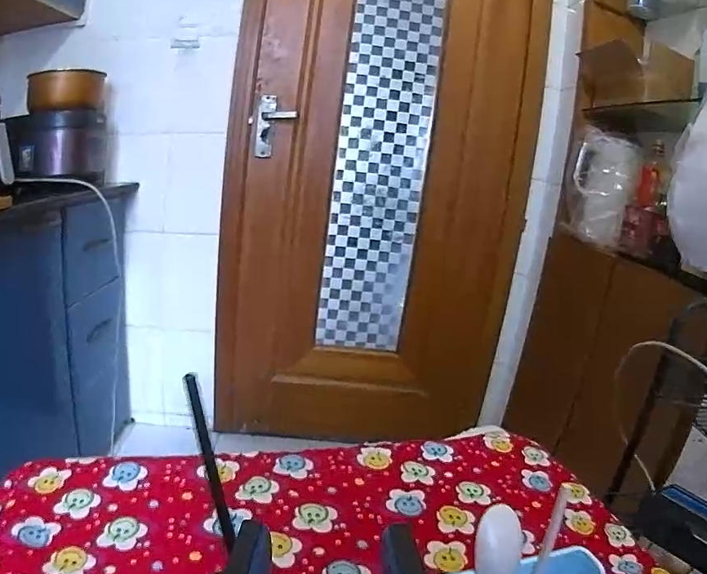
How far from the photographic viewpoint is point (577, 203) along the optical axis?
1217 mm

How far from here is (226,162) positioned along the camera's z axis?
4.428 feet

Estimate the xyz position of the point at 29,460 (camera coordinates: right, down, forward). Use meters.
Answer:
(-0.677, 0.324, 0.849)

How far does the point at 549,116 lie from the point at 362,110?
1.794 ft

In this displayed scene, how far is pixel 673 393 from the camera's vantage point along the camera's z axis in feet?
1.70

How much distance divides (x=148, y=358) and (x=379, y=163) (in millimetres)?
910

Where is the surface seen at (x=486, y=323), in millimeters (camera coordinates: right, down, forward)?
(409, 103, 1515)

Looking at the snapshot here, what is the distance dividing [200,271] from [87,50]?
792mm

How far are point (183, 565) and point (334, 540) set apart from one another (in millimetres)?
122

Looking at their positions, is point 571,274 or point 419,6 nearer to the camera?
point 571,274

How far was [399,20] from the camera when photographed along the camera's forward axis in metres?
1.30

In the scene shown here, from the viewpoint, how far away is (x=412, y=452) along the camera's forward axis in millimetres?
504

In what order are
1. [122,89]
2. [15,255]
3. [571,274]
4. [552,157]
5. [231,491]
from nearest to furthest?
[231,491], [15,255], [571,274], [122,89], [552,157]

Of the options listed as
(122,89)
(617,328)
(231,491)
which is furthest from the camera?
(122,89)

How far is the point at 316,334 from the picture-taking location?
1.50 meters

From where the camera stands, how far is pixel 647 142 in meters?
1.03

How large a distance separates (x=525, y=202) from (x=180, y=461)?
1280 millimetres

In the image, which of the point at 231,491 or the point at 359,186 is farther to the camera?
the point at 359,186

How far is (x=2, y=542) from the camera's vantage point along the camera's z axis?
0.28 meters

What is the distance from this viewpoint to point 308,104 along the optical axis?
1.33 meters

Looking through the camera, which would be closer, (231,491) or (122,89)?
(231,491)

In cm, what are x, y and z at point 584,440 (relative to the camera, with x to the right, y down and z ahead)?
(51.3, 31.3, 99.1)

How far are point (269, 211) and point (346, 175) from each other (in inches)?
9.27
